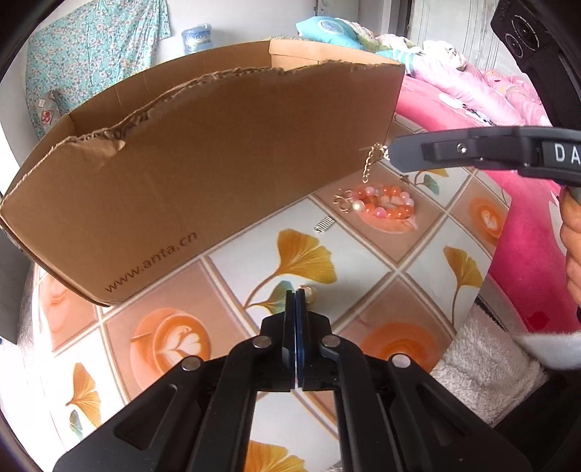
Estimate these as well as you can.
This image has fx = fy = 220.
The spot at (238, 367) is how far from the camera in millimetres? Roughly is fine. 64 mm
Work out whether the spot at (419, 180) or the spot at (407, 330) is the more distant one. the spot at (419, 180)
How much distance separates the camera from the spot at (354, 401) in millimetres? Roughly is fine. 50 mm
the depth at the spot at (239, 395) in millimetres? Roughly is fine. 53 mm
